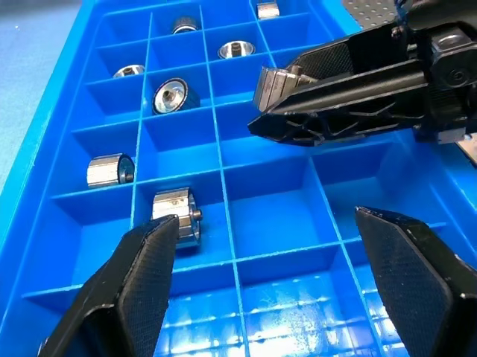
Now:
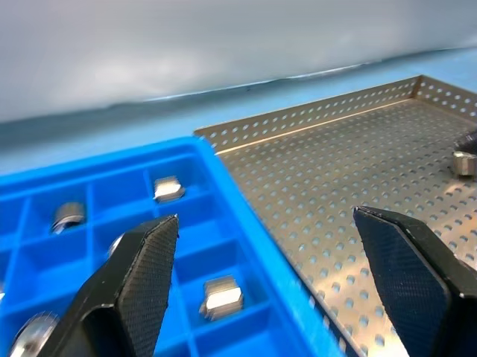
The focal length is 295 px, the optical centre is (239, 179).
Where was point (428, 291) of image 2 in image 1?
on the gripper
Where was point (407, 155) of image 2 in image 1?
out of view
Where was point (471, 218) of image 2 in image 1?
out of view
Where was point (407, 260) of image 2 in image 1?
on the gripper
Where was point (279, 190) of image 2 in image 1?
hidden
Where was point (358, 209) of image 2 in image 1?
on the gripper
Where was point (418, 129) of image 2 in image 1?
out of view
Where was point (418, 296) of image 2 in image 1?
on the gripper
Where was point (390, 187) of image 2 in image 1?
out of view
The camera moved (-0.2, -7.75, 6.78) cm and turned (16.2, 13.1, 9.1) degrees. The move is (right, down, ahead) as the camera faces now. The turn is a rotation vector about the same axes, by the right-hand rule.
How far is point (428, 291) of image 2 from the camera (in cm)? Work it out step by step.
Match in image 1: it moves with the camera, so can't triangulate
Depth by eye ~ 6.6 cm
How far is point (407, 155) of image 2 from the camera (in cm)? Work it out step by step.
Match in image 1: out of view, so can't triangulate
Depth by eye ~ 36.5 cm
